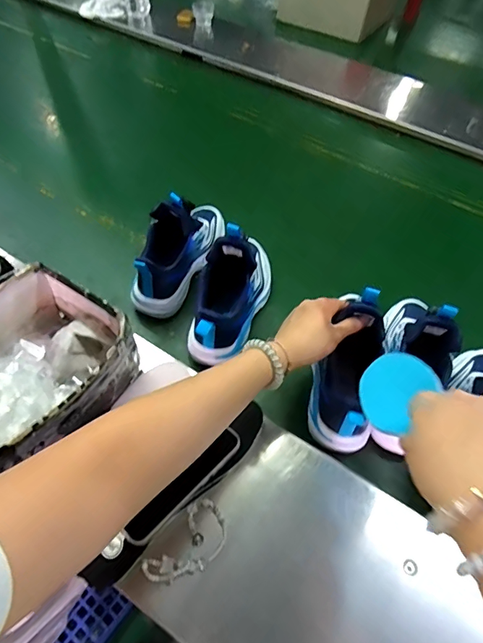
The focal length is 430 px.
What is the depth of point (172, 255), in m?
0.61
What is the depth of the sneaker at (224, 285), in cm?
61.2
